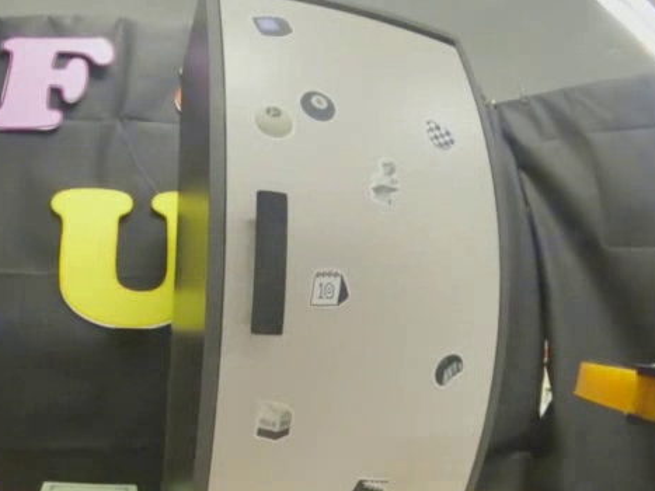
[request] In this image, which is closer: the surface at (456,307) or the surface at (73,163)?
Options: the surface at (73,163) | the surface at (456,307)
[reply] the surface at (456,307)
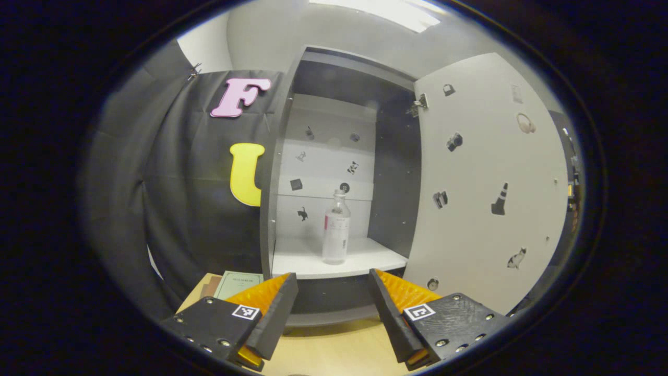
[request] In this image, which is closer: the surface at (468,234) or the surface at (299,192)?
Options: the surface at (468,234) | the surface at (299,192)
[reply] the surface at (468,234)
